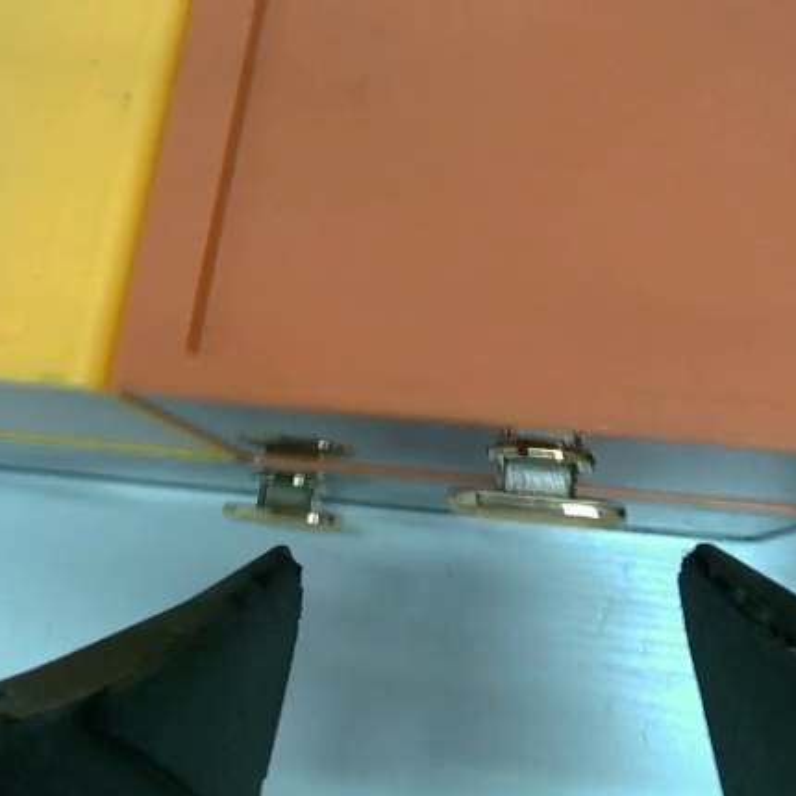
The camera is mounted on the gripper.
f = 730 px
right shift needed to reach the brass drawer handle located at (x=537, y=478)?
Yes

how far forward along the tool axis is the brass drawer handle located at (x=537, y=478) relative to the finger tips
That'd be 1.5 centimetres.

